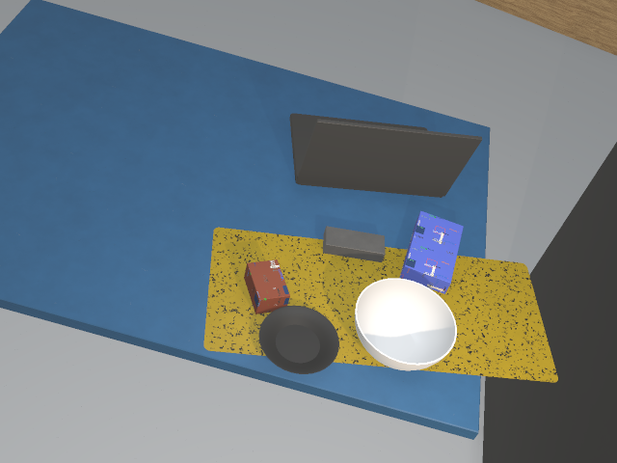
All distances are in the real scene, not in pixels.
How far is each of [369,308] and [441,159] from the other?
376mm

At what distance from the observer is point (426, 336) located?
1.43 meters

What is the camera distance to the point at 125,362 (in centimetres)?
223.6

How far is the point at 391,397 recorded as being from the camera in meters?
1.34

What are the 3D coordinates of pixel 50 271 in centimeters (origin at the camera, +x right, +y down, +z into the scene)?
(-46.8, 7.3, 137.6)

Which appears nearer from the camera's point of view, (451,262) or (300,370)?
(300,370)

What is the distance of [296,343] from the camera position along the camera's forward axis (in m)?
1.37

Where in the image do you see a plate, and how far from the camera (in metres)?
[299, 340], 1.378 metres

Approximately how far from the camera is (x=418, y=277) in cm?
151.6

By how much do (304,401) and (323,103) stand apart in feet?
3.00

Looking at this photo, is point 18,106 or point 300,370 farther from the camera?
point 18,106

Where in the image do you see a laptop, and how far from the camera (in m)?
(377, 155), 1.573 m

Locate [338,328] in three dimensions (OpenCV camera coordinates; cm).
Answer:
(5.7, 18.1, 141.8)

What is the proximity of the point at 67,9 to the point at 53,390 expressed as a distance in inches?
40.79

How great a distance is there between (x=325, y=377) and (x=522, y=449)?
0.87 metres

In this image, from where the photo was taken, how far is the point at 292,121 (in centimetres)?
178.0

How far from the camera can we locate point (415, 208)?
1.68 metres

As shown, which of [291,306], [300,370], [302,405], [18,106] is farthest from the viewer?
[302,405]

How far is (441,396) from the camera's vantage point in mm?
1362
